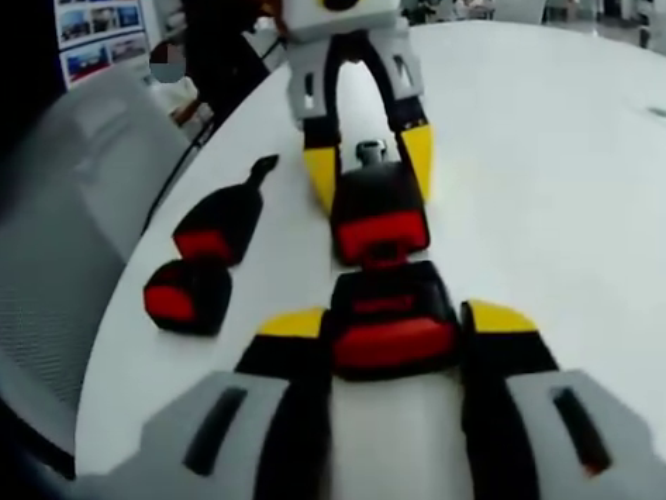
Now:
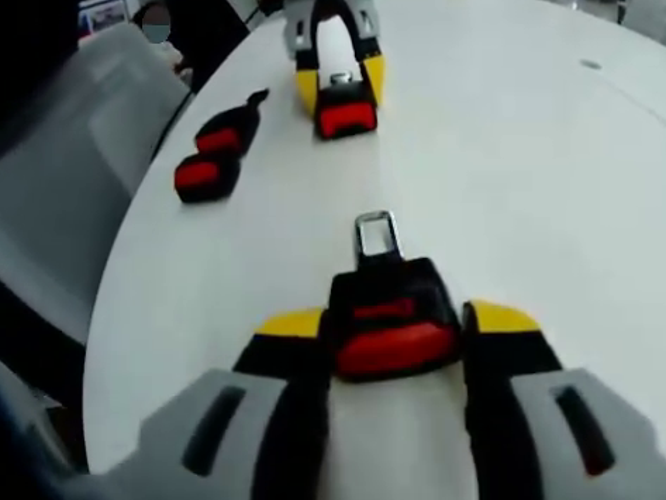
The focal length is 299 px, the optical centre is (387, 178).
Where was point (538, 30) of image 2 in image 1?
[586, 69]
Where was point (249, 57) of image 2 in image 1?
[263, 105]
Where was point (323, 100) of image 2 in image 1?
[344, 193]
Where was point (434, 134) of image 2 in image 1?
[504, 243]
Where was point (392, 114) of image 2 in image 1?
[441, 207]
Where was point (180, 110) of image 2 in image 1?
[178, 171]
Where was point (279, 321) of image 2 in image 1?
on the gripper
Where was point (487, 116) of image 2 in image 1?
[568, 205]
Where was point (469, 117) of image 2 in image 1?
[546, 209]
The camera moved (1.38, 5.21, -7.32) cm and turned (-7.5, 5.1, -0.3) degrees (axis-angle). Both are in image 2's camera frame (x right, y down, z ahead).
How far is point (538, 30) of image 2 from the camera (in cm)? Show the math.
Match in image 1: (586, 69)
Lens distortion: too large to triangulate
Depth by eye ≈ 50.3 cm
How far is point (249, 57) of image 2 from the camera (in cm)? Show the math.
Match in image 1: (263, 105)
Lens distortion: too large to triangulate
Depth by eye ≈ 54.5 cm
